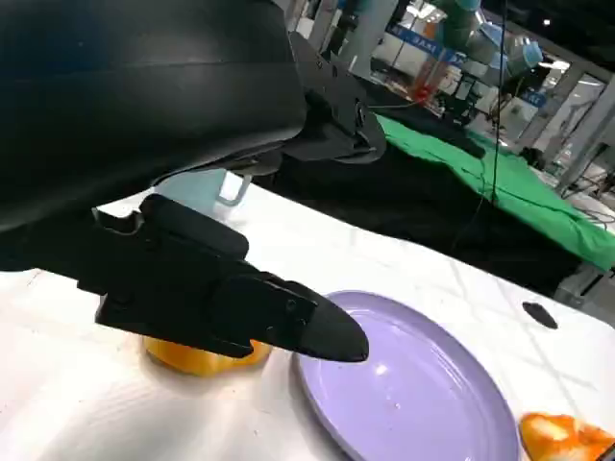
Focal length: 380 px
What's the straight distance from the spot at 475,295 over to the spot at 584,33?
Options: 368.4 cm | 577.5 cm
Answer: 577.5 cm
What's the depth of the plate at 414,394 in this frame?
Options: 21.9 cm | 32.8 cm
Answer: 32.8 cm
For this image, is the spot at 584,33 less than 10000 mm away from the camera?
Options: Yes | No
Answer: Yes
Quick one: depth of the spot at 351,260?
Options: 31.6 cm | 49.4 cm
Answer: 49.4 cm
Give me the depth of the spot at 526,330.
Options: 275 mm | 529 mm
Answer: 529 mm
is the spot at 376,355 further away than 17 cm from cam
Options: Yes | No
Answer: Yes
